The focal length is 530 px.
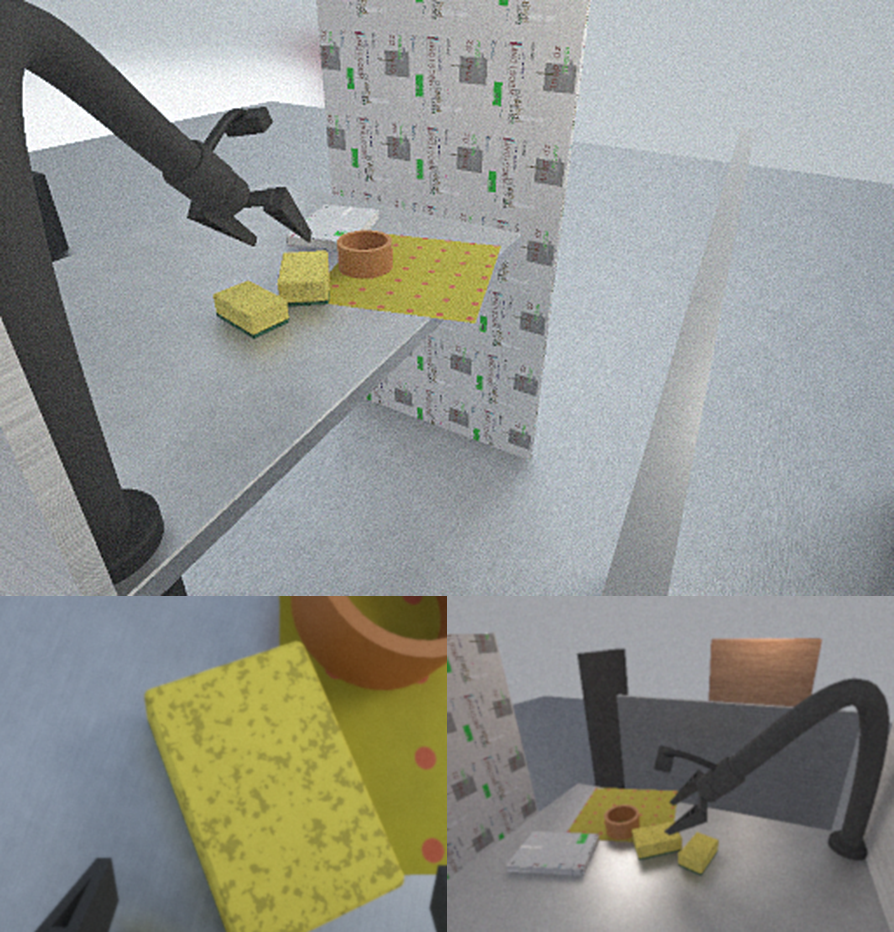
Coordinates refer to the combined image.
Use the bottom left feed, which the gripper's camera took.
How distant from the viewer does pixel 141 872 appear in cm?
23.8

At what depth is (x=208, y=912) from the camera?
0.24m

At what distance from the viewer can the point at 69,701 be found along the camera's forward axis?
24.7cm

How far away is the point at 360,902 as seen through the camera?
205 mm

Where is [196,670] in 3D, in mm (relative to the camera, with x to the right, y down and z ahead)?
(-13, -45, 255)

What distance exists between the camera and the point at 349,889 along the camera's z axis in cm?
20.5

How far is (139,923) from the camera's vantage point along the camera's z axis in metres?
0.23

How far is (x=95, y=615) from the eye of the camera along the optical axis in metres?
0.26

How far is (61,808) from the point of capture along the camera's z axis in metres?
0.24

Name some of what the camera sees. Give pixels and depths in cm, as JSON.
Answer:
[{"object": "sponge", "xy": [270, 797], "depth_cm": 20.7}]
